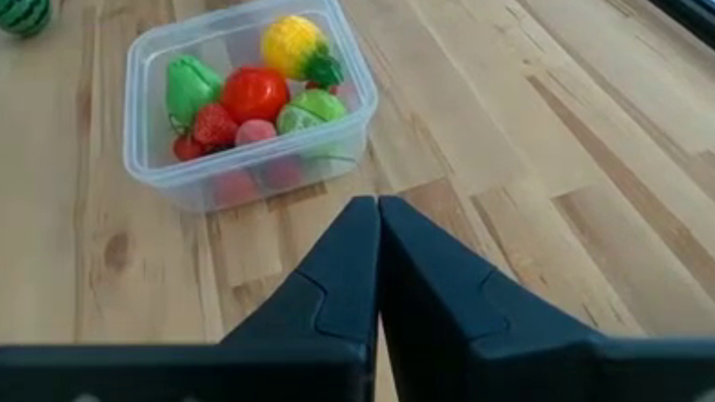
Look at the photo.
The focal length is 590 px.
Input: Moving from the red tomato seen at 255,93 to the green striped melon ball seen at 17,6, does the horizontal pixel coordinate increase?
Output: no
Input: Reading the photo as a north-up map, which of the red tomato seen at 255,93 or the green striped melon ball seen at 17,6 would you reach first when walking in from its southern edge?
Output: the red tomato
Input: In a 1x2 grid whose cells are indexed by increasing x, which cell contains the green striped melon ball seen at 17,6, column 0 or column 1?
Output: column 0
